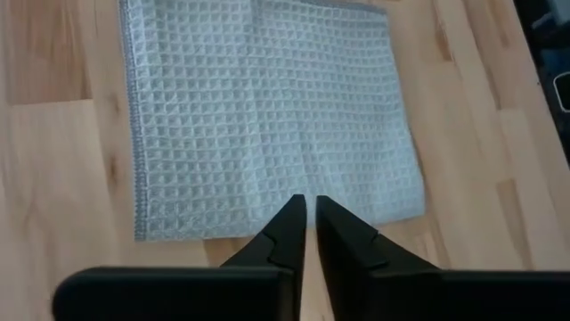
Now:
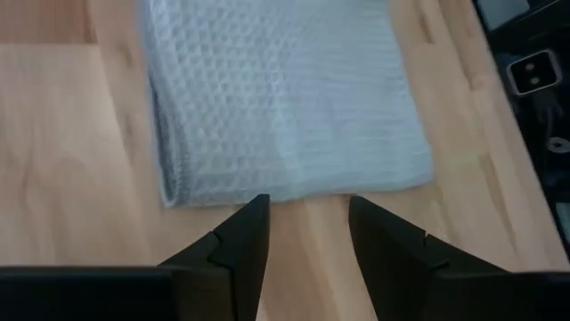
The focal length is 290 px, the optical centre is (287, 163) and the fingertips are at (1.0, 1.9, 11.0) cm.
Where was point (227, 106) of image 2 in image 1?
[196, 149]
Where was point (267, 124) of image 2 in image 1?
[234, 164]
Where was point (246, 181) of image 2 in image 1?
[200, 221]
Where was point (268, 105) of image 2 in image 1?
[239, 144]
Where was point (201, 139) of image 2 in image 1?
[160, 186]
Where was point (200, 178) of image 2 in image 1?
[153, 221]
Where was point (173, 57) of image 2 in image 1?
[150, 107]
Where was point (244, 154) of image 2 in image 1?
[202, 196]
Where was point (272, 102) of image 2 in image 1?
[243, 141]
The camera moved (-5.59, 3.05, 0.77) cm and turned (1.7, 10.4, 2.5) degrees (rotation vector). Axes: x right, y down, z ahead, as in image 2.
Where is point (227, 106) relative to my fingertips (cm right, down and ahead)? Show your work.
In image 1: (196, 149)
Lens distortion: small
With the camera's turn undone = (196, 149) rotated by (-1.7, -10.4, -2.5) degrees = (134, 162)
Parallax in x = 134 - 227 = -93 px
Pixels from centre = 134 - 287 = -153 px
Depth = (focal length * move right - pixels from centre * move ahead) / parallax = (290 * (-5.59) - (-153) * 0.77) / (-93) = (-1621.1 - (-117.81)) / (-93) = -1503.29 / (-93) = 16.2 cm
Right of the camera = (x - centre x) * depth / focal length = (227 - 287) * 16.2 / 290 = -3.4 cm
Down from the camera = (y - centre y) * depth / focal length = (106 - 163) * 16.2 / 290 = -3.2 cm
From the fingertips = (right, down, depth) - fingertips = (-3.4, -3.2, 16.2) - (1.0, 1.9, 11.0) = (-4.4, -5.1, 5.2) cm
Would the fingertips close on that exact spot? no
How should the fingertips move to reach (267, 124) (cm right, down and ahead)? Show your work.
In image 1: (234, 164)
Lens distortion: small
With the camera's turn undone = (234, 164) rotated by (-1.7, -10.4, -2.5) degrees = (177, 177)
Parallax in x = 177 - 267 = -90 px
Pixels from centre = 177 - 287 = -110 px
Depth = (focal length * move right - pixels from centre * move ahead) / parallax = (290 * (-5.59) - (-110) * 0.77) / (-90) = (-1621.1 - (-84.7)) / (-90) = -1536.4 / (-90) = 17.1 cm
Right of the camera = (x - centre x) * depth / focal length = (267 - 287) * 17.1 / 290 = -1.2 cm
Down from the camera = (y - centre y) * depth / focal length = (124 - 163) * 17.1 / 290 = -2.3 cm
From the fingertips = (right, down, depth) - fingertips = (-1.2, -2.3, 17.1) - (1.0, 1.9, 11.0) = (-2.2, -4.2, 6.1) cm
Would the fingertips close on that exact spot? no
